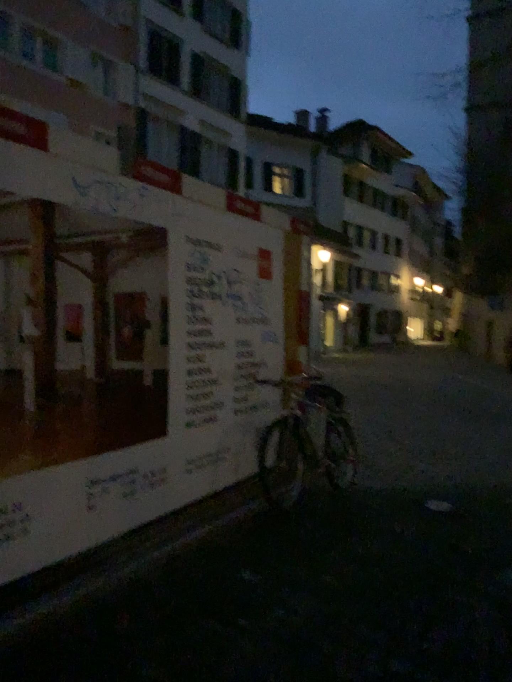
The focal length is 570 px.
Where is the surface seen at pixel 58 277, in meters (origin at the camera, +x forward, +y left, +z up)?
(2.79, 0.97, 0.28)

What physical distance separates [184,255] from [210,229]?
0.33m

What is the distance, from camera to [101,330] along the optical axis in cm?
301

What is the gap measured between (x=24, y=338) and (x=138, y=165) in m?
1.35

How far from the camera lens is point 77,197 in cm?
286

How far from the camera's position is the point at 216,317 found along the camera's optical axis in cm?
398

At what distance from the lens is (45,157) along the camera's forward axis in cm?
272

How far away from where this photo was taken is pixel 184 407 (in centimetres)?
368

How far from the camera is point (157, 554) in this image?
3168 mm

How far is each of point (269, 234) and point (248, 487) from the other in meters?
1.99

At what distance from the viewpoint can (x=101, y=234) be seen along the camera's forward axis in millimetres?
3055

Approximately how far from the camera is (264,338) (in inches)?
177

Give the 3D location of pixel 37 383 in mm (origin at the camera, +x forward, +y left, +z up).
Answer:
(2656, 1023, -236)

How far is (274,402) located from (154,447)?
147cm

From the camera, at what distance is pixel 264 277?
445 centimetres

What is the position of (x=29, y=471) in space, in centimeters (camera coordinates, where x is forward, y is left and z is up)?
(263, 105, -64)
